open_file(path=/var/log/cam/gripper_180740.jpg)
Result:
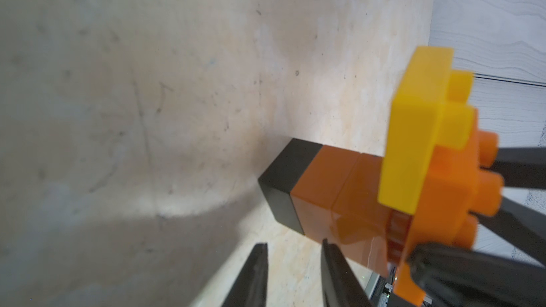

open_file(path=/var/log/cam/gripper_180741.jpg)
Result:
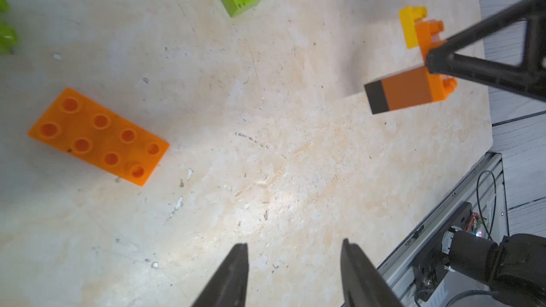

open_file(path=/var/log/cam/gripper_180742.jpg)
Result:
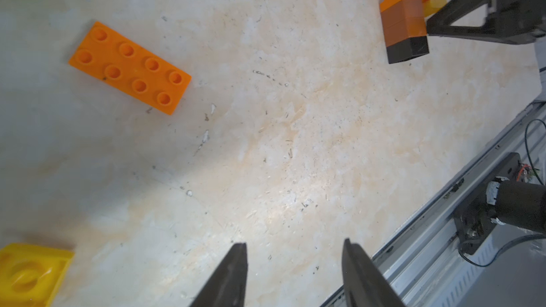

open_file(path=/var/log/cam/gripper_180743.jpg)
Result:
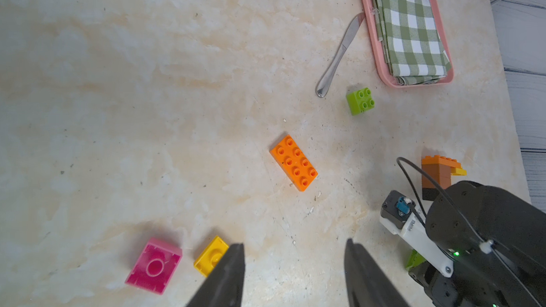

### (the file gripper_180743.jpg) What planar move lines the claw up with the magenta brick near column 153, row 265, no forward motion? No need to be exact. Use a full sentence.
To center the magenta brick near column 153, row 265 on the tool axis, the gripper moves 12 cm left and 10 cm down.

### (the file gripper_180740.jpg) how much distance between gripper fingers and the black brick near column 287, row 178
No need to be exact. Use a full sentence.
The Euclidean distance from the gripper fingertips to the black brick near column 287, row 178 is 3 cm.

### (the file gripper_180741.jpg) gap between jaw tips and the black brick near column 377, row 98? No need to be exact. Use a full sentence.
The distance separating the black brick near column 377, row 98 from the fingertips is 17 cm.

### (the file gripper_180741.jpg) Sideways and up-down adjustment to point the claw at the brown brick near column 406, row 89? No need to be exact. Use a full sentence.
To face the brown brick near column 406, row 89 head-on, the hand should translate 10 cm right and 2 cm up.

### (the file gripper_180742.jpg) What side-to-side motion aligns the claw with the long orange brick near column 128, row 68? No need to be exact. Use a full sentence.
The left/right gap between the gripper fingers and the long orange brick near column 128, row 68 measures 11 cm left.

